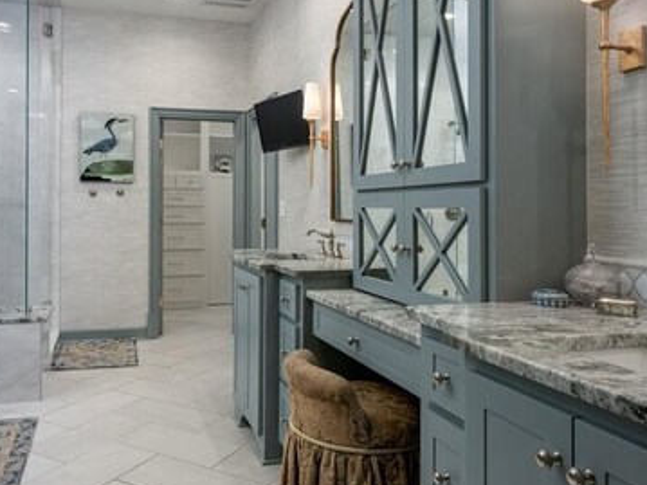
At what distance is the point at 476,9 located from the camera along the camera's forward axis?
171 cm

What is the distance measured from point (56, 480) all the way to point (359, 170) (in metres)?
2.04

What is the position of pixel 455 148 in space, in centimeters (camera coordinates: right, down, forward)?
(42, -31, 186)

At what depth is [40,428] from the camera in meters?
2.99

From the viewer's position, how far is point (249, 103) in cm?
561

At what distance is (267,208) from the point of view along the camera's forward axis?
196 inches

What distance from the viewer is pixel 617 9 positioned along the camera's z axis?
5.65 ft

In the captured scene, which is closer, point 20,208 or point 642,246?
point 642,246

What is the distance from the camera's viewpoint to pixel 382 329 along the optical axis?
1834mm

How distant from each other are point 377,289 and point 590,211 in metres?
0.85

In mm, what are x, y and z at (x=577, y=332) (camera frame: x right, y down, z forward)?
(562, 202, 1318)

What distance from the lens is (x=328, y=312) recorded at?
2.29m

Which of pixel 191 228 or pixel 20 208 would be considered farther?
pixel 191 228

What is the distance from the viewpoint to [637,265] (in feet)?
5.47

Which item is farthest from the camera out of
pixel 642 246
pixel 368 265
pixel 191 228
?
pixel 191 228

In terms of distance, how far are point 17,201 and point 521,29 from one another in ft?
12.4

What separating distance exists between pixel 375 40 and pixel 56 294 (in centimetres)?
406

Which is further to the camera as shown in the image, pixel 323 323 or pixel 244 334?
pixel 244 334

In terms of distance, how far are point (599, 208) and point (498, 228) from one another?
0.34 metres

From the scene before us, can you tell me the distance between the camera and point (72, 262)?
16.5ft

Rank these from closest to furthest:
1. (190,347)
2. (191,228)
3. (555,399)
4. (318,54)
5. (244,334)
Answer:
1. (555,399)
2. (244,334)
3. (318,54)
4. (190,347)
5. (191,228)

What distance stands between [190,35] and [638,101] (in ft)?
15.4

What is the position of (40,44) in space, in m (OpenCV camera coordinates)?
(-2.51, -1.76, 4.43)
